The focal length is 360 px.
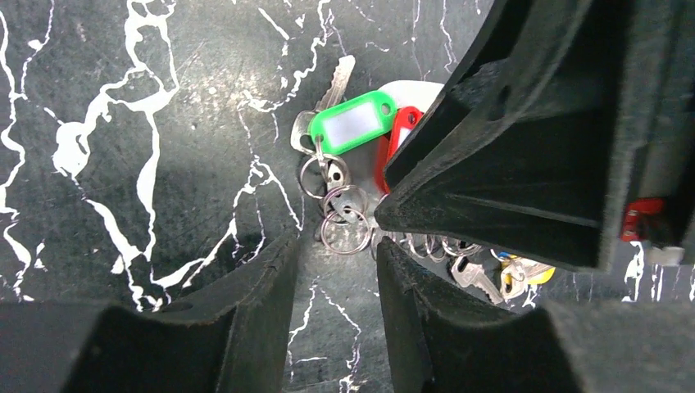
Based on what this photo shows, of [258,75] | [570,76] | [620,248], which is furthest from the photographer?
[620,248]

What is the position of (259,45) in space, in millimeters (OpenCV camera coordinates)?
(-36, -69, 156)

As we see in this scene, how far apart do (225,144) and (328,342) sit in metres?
0.11

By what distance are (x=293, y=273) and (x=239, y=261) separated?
0.03 m

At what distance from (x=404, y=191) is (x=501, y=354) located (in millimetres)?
83

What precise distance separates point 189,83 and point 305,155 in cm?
5.9

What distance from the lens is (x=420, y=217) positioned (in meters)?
0.13

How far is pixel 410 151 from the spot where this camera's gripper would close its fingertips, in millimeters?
50

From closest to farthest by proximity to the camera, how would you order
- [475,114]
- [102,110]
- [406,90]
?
[475,114]
[102,110]
[406,90]

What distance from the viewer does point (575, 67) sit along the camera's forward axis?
2.69 inches

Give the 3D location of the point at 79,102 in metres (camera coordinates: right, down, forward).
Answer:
(-0.100, -0.037, 0.134)

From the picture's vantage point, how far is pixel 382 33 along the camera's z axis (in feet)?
0.58

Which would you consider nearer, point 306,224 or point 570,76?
point 570,76

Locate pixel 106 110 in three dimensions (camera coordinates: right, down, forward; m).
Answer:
(-0.092, -0.035, 0.138)

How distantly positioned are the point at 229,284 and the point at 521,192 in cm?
8.7

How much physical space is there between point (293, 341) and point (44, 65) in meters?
0.16

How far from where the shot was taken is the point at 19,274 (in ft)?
0.44

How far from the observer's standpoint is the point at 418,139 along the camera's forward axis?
0.474 feet

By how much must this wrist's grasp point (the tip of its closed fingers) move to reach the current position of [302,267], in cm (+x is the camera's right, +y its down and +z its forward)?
(-1.7, 1.6, 2.7)

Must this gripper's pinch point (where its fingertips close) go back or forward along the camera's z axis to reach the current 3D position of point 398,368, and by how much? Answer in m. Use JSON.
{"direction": "back", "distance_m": 0.053}

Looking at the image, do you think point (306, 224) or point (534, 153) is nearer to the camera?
point (534, 153)

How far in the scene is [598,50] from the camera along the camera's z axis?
66mm

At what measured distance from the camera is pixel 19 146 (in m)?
0.13

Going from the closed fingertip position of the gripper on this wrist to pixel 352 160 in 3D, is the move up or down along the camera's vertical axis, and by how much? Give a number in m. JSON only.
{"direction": "up", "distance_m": 0.037}

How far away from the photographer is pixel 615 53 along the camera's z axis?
2.52 inches

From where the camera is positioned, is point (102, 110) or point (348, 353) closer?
point (102, 110)

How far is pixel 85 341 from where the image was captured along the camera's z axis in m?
0.03
